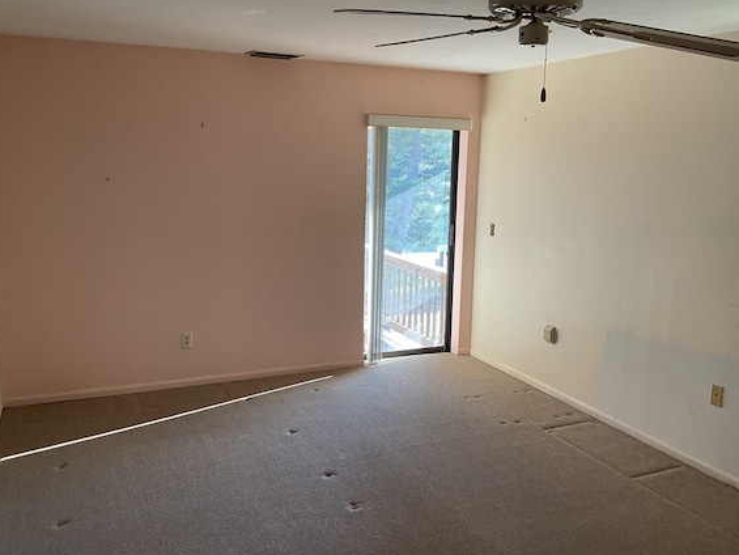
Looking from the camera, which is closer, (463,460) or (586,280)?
(463,460)

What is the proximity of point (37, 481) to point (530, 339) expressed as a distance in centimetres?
316

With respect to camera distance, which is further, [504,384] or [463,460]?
[504,384]

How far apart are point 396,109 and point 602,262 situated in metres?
1.80

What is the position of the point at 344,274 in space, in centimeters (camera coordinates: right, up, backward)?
(-18, 2, -475)

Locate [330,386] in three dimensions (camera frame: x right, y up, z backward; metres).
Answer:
(-0.27, -0.75, -4.44)

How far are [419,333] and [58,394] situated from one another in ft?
9.00

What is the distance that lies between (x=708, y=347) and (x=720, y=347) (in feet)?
0.22

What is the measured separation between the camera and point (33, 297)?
154 inches

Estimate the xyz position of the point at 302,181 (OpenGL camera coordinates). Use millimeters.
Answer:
(-460, 664, -4484)

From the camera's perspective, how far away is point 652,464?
3391mm

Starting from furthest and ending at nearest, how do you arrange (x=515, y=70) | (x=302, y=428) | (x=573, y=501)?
1. (x=515, y=70)
2. (x=302, y=428)
3. (x=573, y=501)

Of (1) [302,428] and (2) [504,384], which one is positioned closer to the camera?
(1) [302,428]

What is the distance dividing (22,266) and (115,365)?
83 cm

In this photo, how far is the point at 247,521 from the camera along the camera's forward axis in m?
2.76

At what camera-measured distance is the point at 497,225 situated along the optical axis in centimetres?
489

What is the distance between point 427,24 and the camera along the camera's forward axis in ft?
9.88

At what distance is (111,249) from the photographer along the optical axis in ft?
13.3

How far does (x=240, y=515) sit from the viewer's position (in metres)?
2.81

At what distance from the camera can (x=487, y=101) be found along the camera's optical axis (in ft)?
16.1

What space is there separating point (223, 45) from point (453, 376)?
2700 millimetres

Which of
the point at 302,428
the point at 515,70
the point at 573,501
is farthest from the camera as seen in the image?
the point at 515,70

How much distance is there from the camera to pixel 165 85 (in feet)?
13.2
